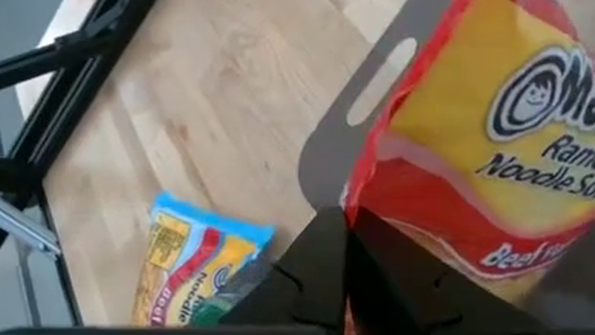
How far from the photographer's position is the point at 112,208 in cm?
52.4

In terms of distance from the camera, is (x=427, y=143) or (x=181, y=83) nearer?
(x=427, y=143)

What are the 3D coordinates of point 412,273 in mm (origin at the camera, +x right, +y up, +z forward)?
(17, -15, 73)

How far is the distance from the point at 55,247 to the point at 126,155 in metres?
0.160

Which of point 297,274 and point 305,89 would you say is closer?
point 297,274

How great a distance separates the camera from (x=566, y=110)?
12.2cm

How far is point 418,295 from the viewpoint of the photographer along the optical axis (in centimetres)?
6.7

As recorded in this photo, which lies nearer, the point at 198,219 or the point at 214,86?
the point at 198,219

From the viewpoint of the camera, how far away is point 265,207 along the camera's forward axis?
389 mm

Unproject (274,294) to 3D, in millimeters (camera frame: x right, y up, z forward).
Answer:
(-3, -17, 67)

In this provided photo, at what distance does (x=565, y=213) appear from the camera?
13.8 centimetres

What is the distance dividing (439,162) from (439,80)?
19mm

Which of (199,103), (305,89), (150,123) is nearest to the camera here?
(305,89)

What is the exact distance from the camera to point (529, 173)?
0.407 ft

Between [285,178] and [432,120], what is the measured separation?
0.280 metres

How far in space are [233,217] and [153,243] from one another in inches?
2.67

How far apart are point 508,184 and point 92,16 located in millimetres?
555

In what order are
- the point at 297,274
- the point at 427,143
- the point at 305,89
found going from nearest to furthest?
the point at 297,274, the point at 427,143, the point at 305,89

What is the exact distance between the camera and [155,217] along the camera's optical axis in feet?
1.353

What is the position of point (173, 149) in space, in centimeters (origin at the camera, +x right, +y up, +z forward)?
(-11.8, 1.8, 46.9)

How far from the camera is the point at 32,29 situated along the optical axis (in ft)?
8.555

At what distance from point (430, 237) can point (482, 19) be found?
5.0 cm

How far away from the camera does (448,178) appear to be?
0.367ft
